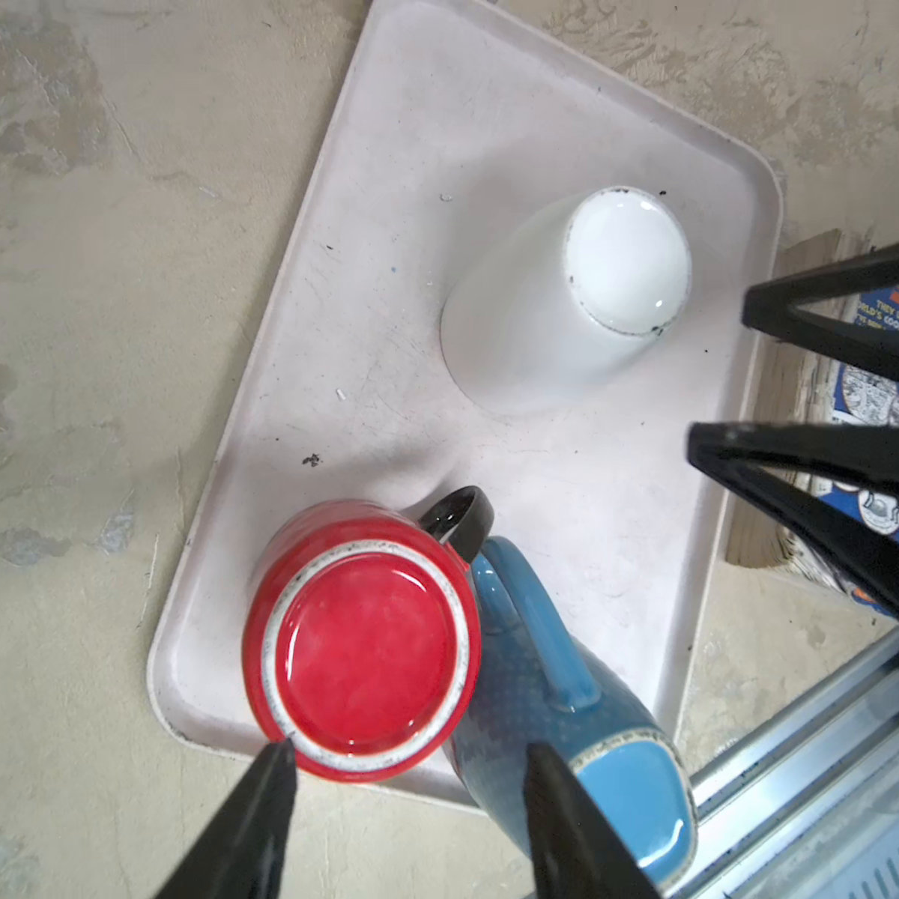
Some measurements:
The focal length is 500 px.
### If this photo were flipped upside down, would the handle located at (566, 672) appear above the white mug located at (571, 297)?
yes

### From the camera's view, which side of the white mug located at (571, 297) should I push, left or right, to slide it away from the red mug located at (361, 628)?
left

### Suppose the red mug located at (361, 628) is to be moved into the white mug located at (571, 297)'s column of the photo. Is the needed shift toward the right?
yes

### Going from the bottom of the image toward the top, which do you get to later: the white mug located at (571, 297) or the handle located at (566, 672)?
the white mug

